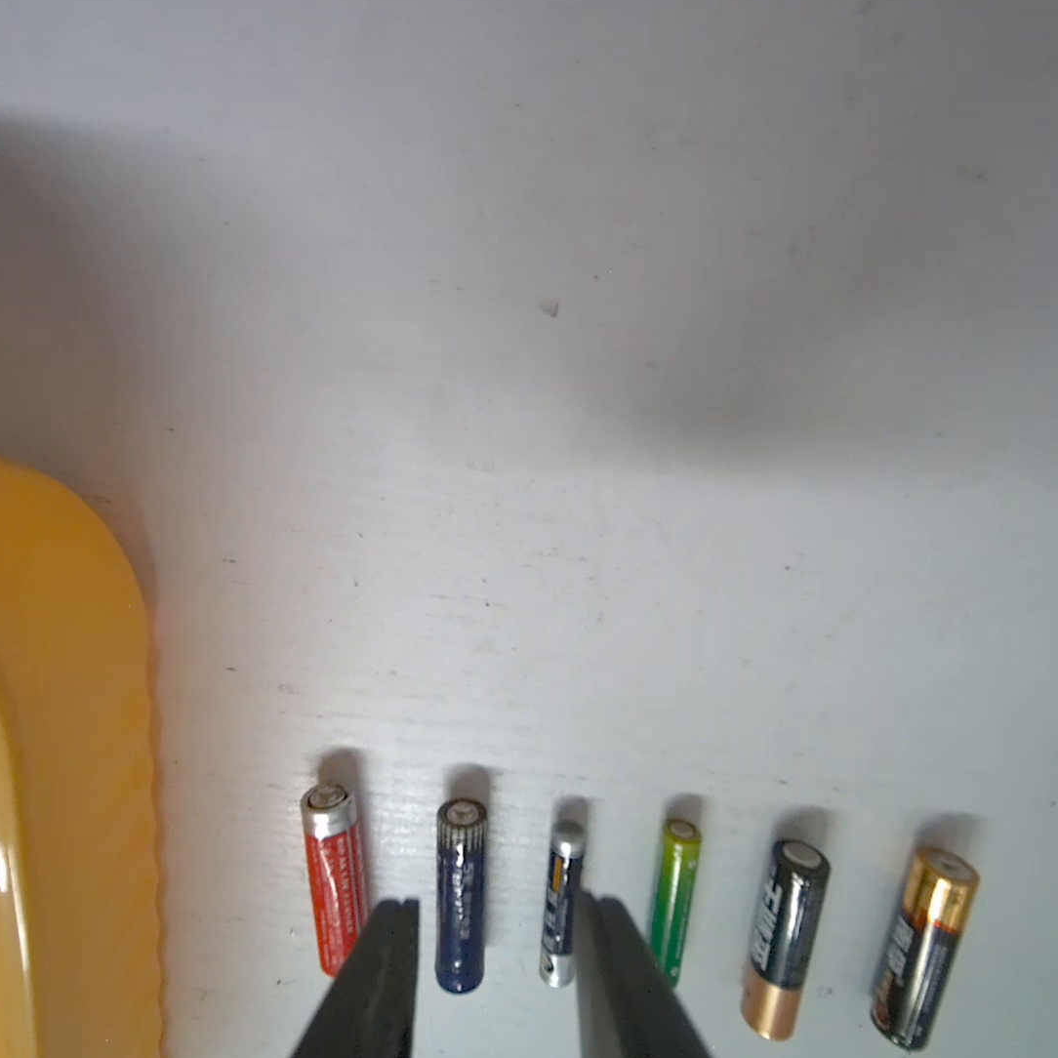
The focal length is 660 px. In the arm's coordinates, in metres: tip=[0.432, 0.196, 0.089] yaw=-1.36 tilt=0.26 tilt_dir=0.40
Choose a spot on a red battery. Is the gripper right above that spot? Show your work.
Red battery: pixel (328, 809)
Going straight down, the gripper lands at: (504, 705)
Offset right in the picture ≈ -0.044 m
Offset up in the picture ≈ -0.023 m
Picture right, in the arm's axes = (cos(yaw), sin(yaw)) = (cos(-1.36), sin(-1.36)) = (0.209, -0.978)
Picture up, in the arm's axes = (-sin(yaw), cos(yaw)) = (0.978, 0.209)
Move = offset right × picture right + offset up × picture up = -0.044 × (0.209, -0.978) + (-0.023) × (0.978, 0.209) = (-0.032, 0.038) m
Goal = tip + move = (0.432, 0.196) + (-0.032, 0.038) = (0.400, 0.234) m
Distance to move = √((-0.032)² + 0.038²) = 0.050 m
Lined up (within 0.02 m)? 0.050 ≥ 0.02, so no
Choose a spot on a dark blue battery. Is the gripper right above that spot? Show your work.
Dark blue battery: pixel (465, 817)
Going straight down, the gripper lands at: (504, 705)
Offset right in the picture ≈ -0.010 m
Offset up in the picture ≈ -0.026 m
Picture right, in the arm's axes = (cos(yaw), sin(yaw)) = (cos(-1.36), sin(-1.36)) = (0.209, -0.978)
Picture up, in the arm's axes = (-sin(yaw), cos(yaw)) = (0.978, 0.209)
Move = offset right × picture right + offset up × picture up = -0.010 × (0.209, -0.978) + (-0.026) × (0.978, 0.209) = (-0.028, 0.004) m
Goal = tip + move = (0.432, 0.196) + (-0.028, 0.004) = (0.404, 0.200) m
Distance to move = √((-0.028)² + 0.004²) = 0.028 m
Lined up (within 0.02 m)? 0.028 ≥ 0.02, so no
